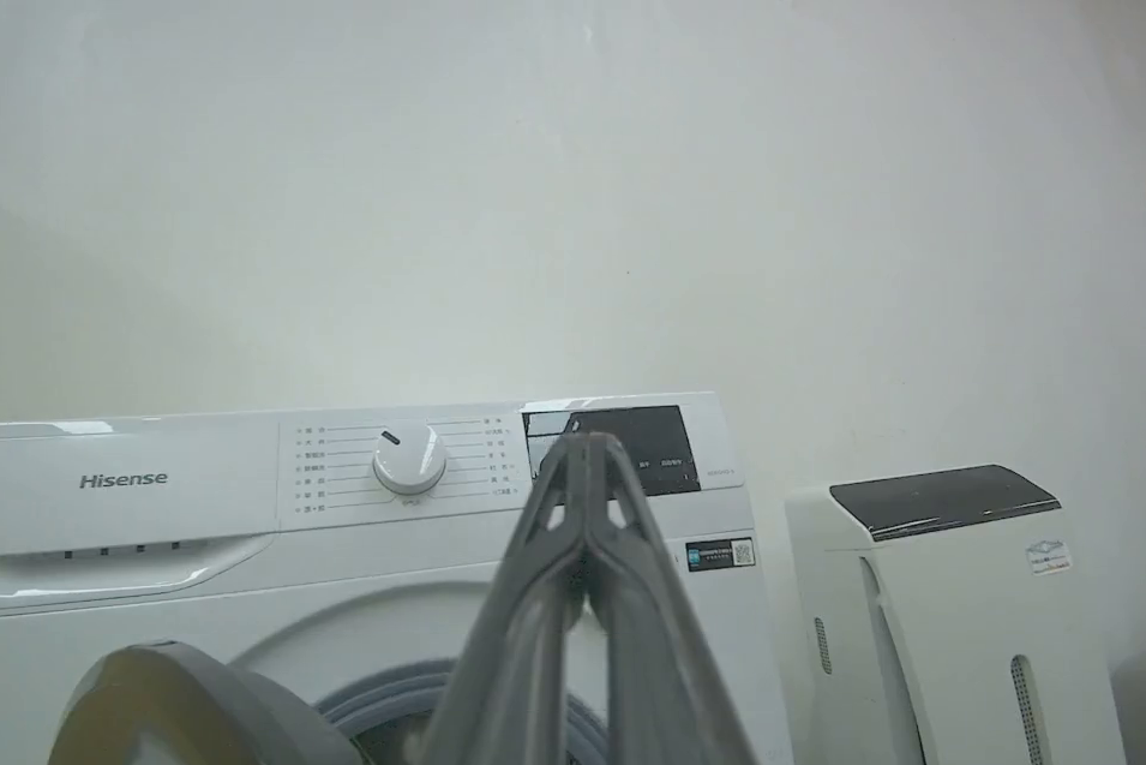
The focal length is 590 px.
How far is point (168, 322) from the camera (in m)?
0.892
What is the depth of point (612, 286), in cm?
104.9
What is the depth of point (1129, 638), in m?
1.114
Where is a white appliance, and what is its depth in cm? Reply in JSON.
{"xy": [967, 754], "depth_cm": 71.5}
